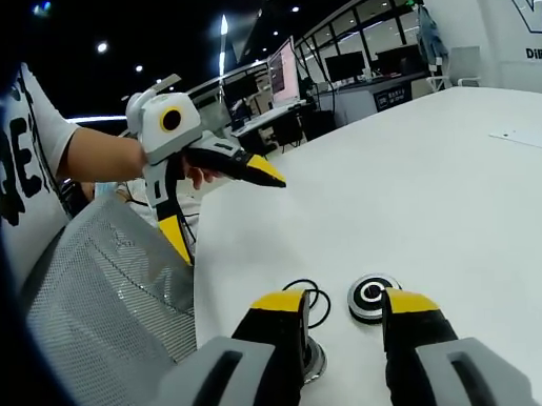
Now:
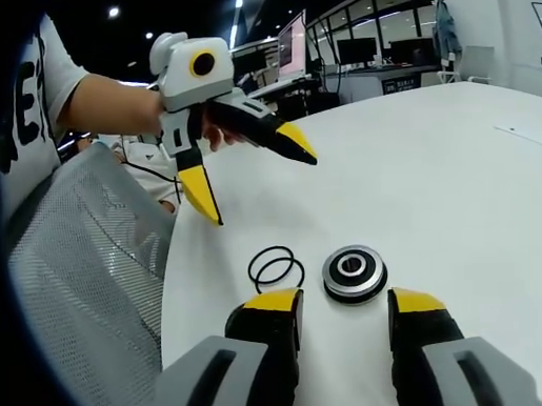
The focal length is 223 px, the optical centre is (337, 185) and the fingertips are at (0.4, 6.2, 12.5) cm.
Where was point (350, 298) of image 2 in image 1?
[373, 320]
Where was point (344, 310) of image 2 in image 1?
[367, 330]
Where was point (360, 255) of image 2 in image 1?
[379, 282]
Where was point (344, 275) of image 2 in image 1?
[367, 301]
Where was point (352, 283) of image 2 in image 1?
[374, 307]
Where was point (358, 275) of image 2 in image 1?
[379, 300]
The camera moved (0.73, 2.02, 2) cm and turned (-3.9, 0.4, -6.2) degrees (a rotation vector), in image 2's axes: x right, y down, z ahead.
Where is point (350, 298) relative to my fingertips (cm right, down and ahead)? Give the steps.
Same point in image 1: (373, 320)
Lens distortion: too large to triangulate
Depth by eye ≈ 13.1 cm
Right of the camera ≈ 0.8 cm
Down from the camera ≈ 7.4 cm
Offset = (right, down, depth) − fingertips = (0.8, 7.4, 13.1) − (0.4, 6.2, 12.5) = (0.4, 1.2, 0.6) cm
Between the fingers? maybe
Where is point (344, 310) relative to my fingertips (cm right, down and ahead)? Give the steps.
Same point in image 1: (367, 330)
Lens distortion: too large to triangulate
Depth by eye ≈ 13.2 cm
Right of the camera ≈ 0.5 cm
Down from the camera ≈ 8.4 cm
Offset = (right, down, depth) − fingertips = (0.5, 8.4, 13.2) − (0.4, 6.2, 12.5) = (0.1, 2.2, 0.7) cm
Between the fingers? no
